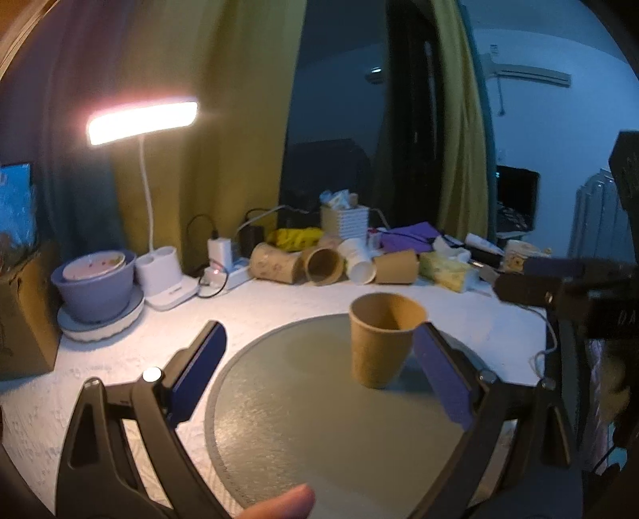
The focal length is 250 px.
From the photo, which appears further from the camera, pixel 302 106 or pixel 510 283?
pixel 302 106

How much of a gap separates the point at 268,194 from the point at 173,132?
253 millimetres

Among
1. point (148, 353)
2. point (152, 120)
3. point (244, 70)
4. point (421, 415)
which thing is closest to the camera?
point (421, 415)

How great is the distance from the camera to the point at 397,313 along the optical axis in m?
0.24

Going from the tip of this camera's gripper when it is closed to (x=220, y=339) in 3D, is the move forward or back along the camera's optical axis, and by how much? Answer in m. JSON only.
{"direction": "back", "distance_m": 0.027}

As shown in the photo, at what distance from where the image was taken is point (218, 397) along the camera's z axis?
0.20m

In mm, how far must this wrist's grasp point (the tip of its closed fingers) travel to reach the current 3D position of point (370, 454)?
132

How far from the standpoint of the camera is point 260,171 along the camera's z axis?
1.594ft

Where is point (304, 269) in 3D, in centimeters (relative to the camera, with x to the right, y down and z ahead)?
(-2.2, 2.2, 45.3)

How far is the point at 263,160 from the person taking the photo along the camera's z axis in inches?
18.88

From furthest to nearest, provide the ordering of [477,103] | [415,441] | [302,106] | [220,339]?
[477,103]
[302,106]
[415,441]
[220,339]

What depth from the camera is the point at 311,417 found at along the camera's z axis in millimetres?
187

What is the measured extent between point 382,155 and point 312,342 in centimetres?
116.7

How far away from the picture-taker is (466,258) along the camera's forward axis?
0.45 meters

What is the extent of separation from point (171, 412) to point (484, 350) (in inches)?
13.72

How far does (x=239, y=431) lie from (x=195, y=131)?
0.47m

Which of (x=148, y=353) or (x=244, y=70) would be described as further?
(x=244, y=70)

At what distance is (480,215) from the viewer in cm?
103.3

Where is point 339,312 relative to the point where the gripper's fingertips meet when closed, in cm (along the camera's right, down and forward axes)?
(3.5, 4.9, 23.8)

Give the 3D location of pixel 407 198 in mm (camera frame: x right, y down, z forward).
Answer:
(457, -300, 1156)

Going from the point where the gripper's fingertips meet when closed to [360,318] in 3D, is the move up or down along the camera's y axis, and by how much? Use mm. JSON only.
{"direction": "down", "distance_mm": 26}

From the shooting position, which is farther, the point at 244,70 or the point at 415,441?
the point at 244,70

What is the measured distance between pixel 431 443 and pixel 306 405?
0.404ft

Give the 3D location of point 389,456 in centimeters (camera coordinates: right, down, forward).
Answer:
(5.9, 16.0, 14.2)

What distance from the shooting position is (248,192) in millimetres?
485

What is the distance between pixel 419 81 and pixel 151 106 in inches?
49.94

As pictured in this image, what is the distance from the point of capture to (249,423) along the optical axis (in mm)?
174
